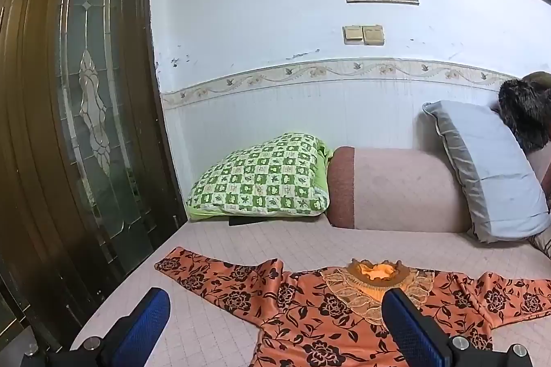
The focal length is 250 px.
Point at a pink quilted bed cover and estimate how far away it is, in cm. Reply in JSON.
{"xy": [202, 328], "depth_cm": 43.3}
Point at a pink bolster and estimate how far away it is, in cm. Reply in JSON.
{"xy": [394, 190], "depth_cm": 71.0}
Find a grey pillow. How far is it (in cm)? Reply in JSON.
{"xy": [483, 170], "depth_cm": 51.8}
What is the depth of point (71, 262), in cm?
73.5
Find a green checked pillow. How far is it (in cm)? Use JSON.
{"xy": [263, 178], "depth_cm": 79.1}
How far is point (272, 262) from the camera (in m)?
0.544
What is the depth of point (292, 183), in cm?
75.8
